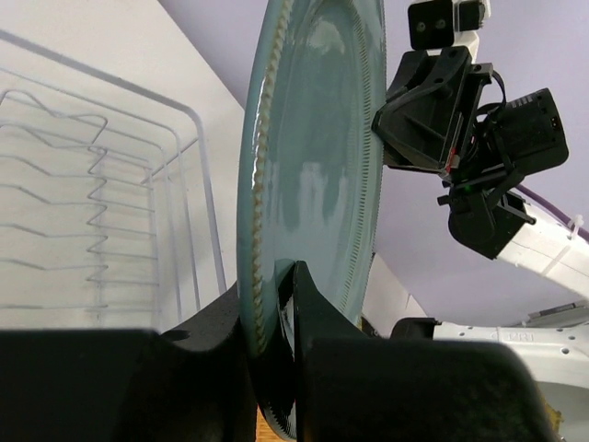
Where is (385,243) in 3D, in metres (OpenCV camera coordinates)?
(0.197, 0.043, 0.773)

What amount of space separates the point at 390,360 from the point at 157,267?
0.418 metres

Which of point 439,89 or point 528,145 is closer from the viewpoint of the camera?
point 439,89

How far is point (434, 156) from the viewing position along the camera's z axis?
0.907 ft

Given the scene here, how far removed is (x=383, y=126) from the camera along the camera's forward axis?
0.783 ft

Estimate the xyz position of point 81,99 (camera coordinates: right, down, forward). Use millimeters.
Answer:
(-261, -152, 439)

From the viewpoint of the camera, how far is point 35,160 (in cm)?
36.8

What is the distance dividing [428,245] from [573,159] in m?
0.284

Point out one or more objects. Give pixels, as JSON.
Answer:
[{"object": "wire rack", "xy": [101, 212]}]

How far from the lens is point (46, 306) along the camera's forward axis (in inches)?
12.47

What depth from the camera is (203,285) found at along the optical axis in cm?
45.0

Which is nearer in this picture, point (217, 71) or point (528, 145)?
point (528, 145)

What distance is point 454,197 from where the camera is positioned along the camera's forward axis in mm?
378

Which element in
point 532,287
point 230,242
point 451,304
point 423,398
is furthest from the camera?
point 451,304

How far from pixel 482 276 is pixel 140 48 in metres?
0.754

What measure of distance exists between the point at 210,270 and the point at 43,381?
1.463 ft

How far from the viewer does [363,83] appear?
21.3 cm

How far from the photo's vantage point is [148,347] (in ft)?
0.111
